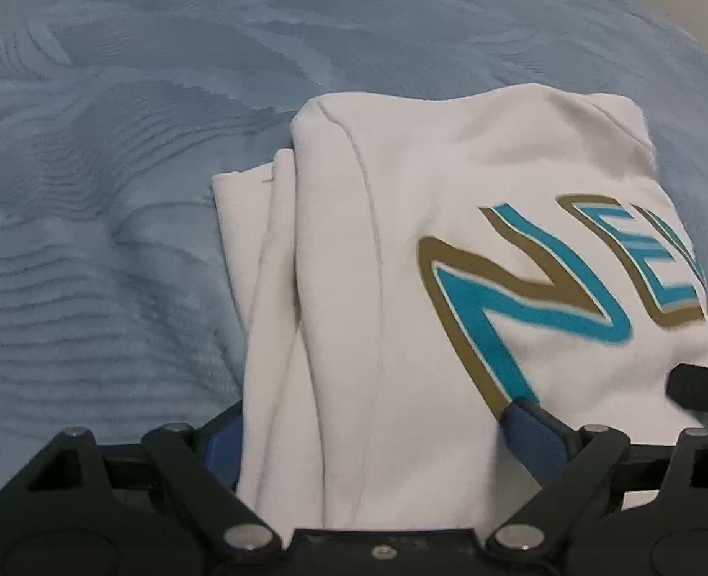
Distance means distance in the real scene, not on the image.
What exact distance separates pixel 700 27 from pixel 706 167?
156.1cm

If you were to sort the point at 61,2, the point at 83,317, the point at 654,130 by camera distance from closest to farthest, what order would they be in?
the point at 83,317
the point at 61,2
the point at 654,130

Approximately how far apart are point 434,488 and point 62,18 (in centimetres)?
35.3

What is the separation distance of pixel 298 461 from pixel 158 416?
4.8 centimetres

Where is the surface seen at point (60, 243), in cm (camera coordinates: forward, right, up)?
(14.9, -11.0, 1.7)

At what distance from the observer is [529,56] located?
1.084 ft

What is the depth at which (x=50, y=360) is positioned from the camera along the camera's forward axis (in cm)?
12.6

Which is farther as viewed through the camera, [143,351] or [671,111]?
[671,111]

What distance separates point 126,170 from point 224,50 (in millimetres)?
110

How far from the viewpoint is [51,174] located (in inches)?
6.51

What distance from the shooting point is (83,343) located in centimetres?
13.2

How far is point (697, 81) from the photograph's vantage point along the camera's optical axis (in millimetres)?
447

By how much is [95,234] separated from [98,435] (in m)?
0.076

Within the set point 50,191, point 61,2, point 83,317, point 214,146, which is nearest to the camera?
point 83,317

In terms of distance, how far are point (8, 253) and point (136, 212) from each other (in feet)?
0.182

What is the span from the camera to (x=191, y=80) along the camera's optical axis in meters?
0.219

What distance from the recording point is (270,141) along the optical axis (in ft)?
0.681

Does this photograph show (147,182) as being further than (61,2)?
No

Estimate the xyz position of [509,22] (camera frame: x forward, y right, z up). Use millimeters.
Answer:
(365, 139, 246)

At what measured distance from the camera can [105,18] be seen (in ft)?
0.801

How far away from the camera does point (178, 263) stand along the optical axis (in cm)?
15.8

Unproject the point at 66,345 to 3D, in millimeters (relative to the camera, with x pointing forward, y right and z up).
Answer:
(130, -94, -18)
